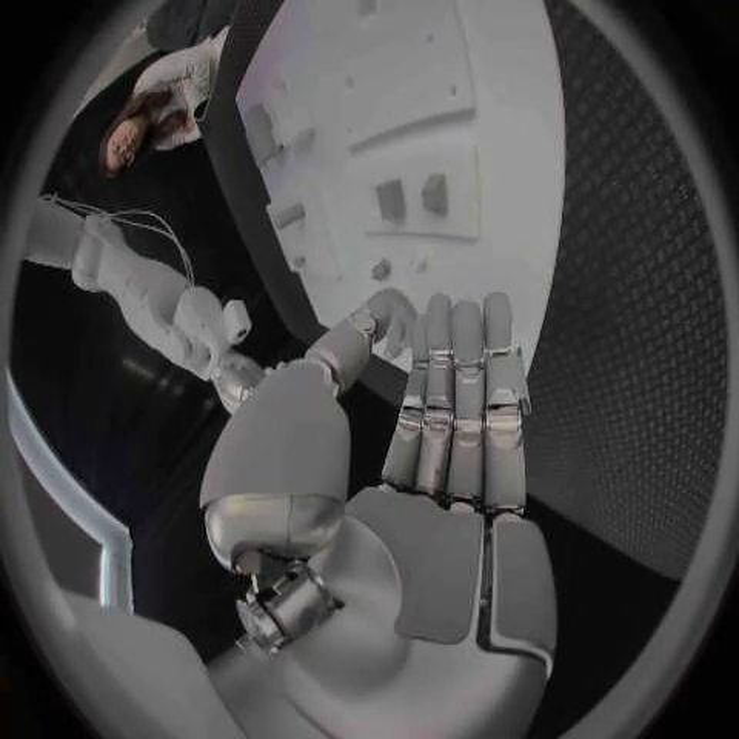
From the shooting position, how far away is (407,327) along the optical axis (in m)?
0.21

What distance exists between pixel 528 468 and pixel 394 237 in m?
0.27

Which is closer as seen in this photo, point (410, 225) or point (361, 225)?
point (410, 225)

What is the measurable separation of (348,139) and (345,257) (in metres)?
0.12

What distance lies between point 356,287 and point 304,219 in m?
0.10

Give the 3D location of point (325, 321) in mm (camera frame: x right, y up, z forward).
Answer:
(-89, 80, 398)

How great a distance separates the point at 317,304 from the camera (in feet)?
1.25

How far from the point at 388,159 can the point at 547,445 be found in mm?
265

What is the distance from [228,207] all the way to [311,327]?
442 millimetres

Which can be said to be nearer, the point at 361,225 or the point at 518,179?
the point at 518,179

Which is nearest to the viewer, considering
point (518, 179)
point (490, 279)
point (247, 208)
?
point (518, 179)

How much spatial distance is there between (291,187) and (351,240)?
4.82 inches

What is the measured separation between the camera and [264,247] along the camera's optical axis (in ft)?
1.49

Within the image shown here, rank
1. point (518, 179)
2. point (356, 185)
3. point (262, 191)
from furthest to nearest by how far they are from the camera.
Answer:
point (262, 191) → point (356, 185) → point (518, 179)

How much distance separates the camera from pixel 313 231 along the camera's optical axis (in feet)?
0.78

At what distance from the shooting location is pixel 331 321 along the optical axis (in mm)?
377

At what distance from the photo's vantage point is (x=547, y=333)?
122mm

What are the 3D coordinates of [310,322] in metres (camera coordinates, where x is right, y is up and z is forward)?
(-0.150, 0.098, 0.495)

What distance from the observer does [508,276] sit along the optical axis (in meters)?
0.12

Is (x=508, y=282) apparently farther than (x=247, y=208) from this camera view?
No

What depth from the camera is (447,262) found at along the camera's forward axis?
0.15m

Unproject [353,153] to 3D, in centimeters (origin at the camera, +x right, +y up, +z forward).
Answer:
(-1.6, 15.4, 14.4)

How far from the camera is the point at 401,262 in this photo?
0.610 ft
